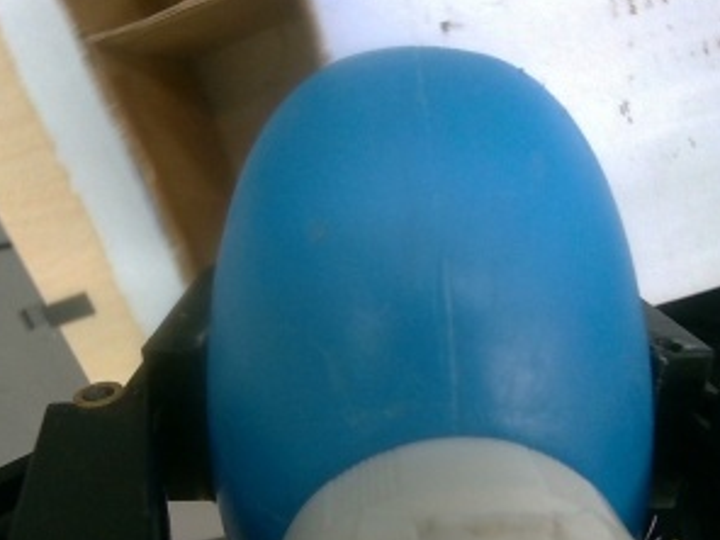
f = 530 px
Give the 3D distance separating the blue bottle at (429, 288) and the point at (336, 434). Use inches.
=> ~0.8 in
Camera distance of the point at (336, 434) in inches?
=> ~2.4 in
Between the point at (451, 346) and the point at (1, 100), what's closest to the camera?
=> The point at (451, 346)
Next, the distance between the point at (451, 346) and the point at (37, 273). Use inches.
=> ~19.1 in
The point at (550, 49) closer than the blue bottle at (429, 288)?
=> No
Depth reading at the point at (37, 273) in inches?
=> ~17.7 in
